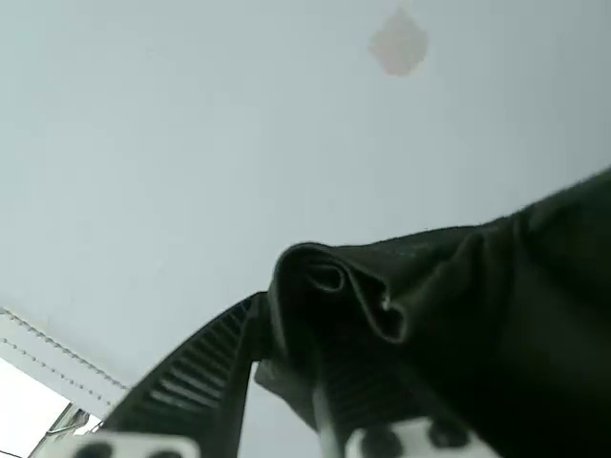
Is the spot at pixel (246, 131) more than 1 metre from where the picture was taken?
nope
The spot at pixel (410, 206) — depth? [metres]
Somewhere near 0.557 metres.
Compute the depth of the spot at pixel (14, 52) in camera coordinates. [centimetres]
Somewhere near 47.0 centimetres.
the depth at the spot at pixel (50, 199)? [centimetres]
The depth is 51.1 centimetres.
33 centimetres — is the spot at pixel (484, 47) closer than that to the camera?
nope
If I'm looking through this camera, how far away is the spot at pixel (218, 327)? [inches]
Estimated at 4.4 inches.
